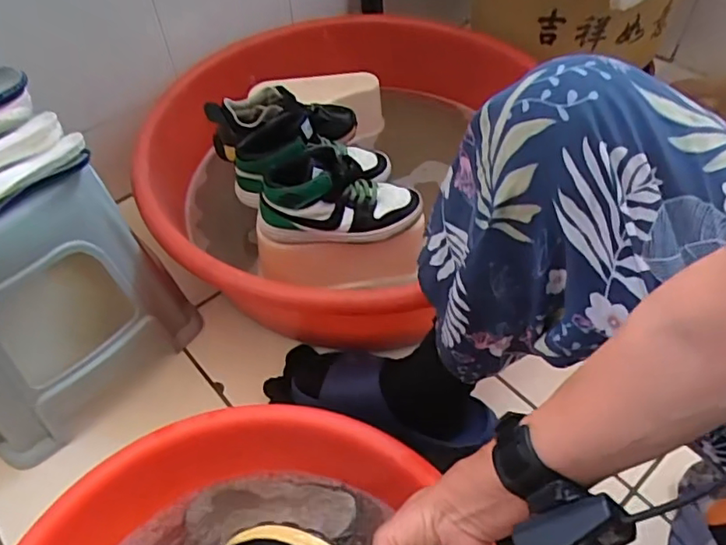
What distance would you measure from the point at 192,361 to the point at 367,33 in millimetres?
627

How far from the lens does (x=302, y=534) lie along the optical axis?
0.467 meters

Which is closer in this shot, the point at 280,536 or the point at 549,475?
the point at 549,475

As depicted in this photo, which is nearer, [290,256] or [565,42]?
[290,256]

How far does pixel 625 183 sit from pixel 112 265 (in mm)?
586

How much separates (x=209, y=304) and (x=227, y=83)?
1.275ft

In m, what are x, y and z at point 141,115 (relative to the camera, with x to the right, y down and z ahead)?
(-0.438, -0.310, 1.140)

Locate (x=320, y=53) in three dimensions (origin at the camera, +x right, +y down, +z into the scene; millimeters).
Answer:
(-73, -375, 988)

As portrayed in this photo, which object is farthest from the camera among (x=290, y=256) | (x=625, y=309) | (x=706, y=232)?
(x=290, y=256)

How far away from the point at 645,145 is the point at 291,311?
0.418 metres

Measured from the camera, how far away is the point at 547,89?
396mm

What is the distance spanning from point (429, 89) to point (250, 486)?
0.757m

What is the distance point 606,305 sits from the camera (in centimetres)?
41.4

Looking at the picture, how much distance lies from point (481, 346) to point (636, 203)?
24.2 cm

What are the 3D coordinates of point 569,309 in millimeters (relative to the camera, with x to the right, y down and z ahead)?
(157, 28, 439)

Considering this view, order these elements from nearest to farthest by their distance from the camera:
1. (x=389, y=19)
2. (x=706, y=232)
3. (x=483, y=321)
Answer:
(x=706, y=232), (x=483, y=321), (x=389, y=19)

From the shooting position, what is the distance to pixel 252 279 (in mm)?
662

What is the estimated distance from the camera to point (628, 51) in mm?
974

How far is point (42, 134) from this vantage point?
62.3cm

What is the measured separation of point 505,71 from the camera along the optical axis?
1.013 m

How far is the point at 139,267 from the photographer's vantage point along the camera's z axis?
753 mm

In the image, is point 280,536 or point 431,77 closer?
point 280,536

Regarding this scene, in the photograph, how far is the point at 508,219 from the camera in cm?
44.1
